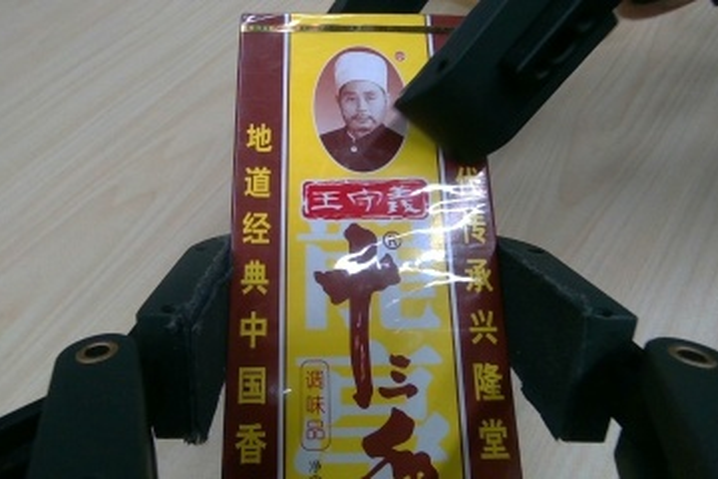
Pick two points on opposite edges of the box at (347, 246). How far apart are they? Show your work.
Real span: about 5.1 cm
Opposite edges: (232, 246), (493, 246)
Span in the image = 493 - 232 = 261 px
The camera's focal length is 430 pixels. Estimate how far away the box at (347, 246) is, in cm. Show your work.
Distance = focal length * real span / span in the image = 430 * 5.1 / 261 = 8.4 cm
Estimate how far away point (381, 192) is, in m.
0.087
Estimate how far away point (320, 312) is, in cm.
8.1
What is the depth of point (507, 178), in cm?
19.8
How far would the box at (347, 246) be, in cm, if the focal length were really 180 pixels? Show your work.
Distance = focal length * real span / span in the image = 180 * 5.1 / 261 = 3.5 cm
